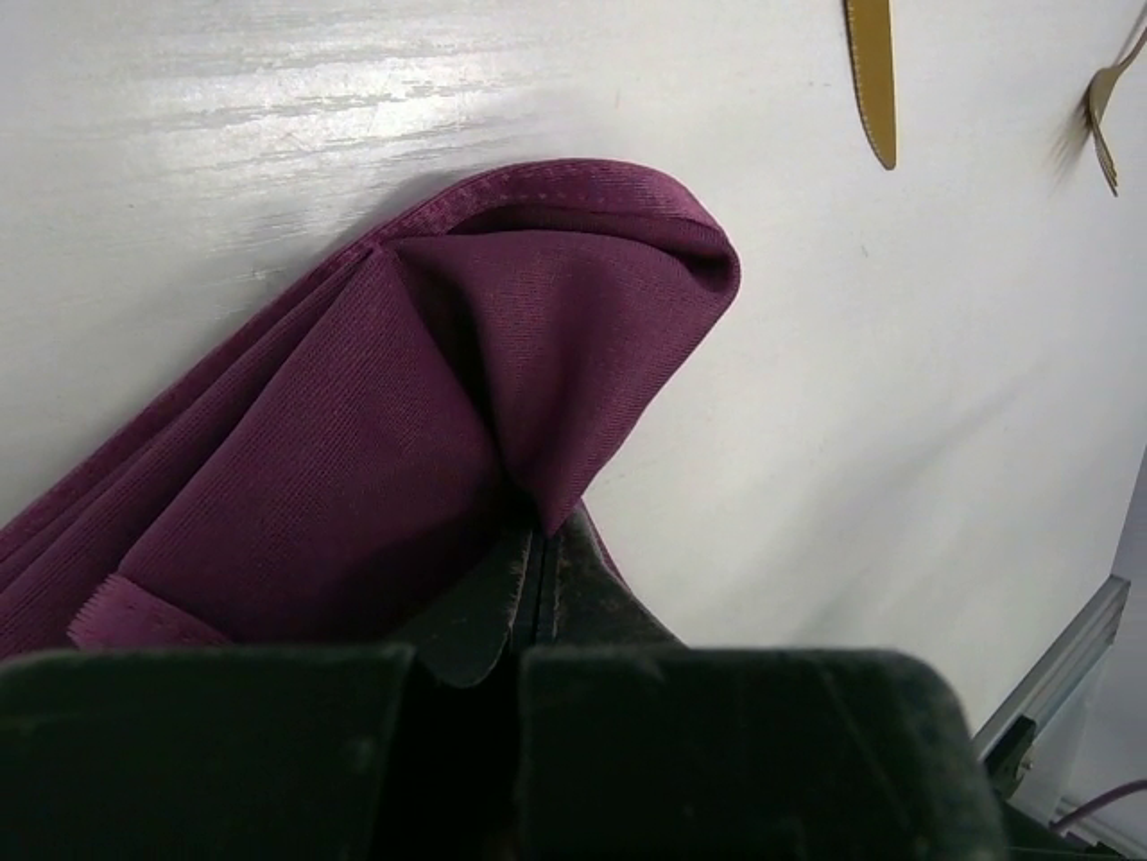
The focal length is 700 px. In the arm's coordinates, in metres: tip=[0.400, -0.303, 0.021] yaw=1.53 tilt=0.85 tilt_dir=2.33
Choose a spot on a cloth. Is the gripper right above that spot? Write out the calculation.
Cloth: at (456, 372)
Where the gripper would land: (530, 505)
Gap right in the picture ~ -0.020 m
Gap up in the picture ~ 0.035 m
Picture right, in the arm's axes = (cos(yaw), sin(yaw)) = (cos(1.53), sin(1.53)) = (0.041, 0.999)
Picture up, in the arm's axes = (-sin(yaw), cos(yaw)) = (-0.999, 0.041)
Move = gap right * picture right + gap up * picture up = -0.020 * (0.041, 0.999) + 0.035 * (-0.999, 0.041) = (-0.036, -0.019) m
Goal = tip + move = (0.400, -0.303) + (-0.036, -0.019) = (0.364, -0.322) m
Length of the move = sqrt((-0.036)**2 + (-0.019)**2) = 0.041 m
Lined up (within 0.02 m)? 0.041 >= 0.02, so no
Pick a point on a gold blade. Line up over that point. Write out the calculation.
Gold blade: at (862, 26)
Where the gripper would land: (530, 505)
Gap right in the picture ~ 0.104 m
Gap up in the picture ~ 0.107 m
Picture right, in the arm's axes = (cos(yaw), sin(yaw)) = (cos(1.53), sin(1.53)) = (0.041, 0.999)
Picture up, in the arm's axes = (-sin(yaw), cos(yaw)) = (-0.999, 0.041)
Move = gap right * picture right + gap up * picture up = 0.104 * (0.041, 0.999) + 0.107 * (-0.999, 0.041) = (-0.103, 0.108) m
Goal = tip + move = (0.400, -0.303) + (-0.103, 0.108) = (0.297, -0.195) m
Length of the move = sqrt((-0.103)**2 + 0.108**2) = 0.149 m
Lined up before the move (within 0.02 m)? 0.149 >= 0.02, so no
